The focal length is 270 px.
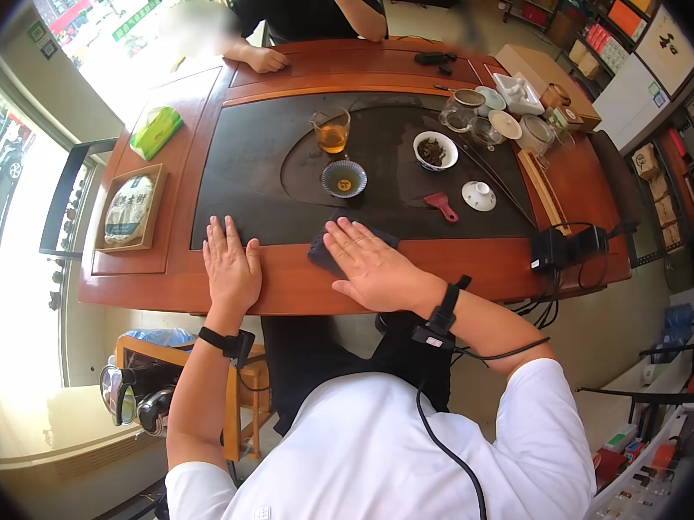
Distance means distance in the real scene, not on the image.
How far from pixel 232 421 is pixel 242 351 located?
26.0 centimetres

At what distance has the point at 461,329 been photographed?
0.357 m

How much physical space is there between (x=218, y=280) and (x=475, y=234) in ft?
1.584

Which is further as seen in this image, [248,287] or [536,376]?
[248,287]

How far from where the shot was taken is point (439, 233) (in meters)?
0.479

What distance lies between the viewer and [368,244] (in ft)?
1.460

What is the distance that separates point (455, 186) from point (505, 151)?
20.4 centimetres

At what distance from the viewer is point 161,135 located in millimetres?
517

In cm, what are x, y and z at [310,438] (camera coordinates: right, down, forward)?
(-4.9, 24.1, 29.8)

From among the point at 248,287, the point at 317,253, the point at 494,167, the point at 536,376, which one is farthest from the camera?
the point at 494,167

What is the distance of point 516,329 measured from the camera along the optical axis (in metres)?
0.318

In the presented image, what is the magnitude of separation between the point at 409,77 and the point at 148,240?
0.780m

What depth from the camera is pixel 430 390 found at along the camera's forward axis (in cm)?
47.7

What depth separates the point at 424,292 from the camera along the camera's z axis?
1.240 feet

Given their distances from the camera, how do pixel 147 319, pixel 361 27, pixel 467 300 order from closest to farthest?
1. pixel 467 300
2. pixel 361 27
3. pixel 147 319

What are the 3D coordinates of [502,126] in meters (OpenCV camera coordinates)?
(0.365, -0.312, 0.489)

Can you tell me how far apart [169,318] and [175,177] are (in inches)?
36.72

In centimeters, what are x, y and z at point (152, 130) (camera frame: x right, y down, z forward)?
(-51.2, -34.2, 50.0)

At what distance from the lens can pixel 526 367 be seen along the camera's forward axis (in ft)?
0.922

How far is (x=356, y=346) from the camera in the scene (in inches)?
43.36

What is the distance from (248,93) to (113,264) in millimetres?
569

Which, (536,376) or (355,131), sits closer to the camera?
(536,376)

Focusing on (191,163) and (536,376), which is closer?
(536,376)
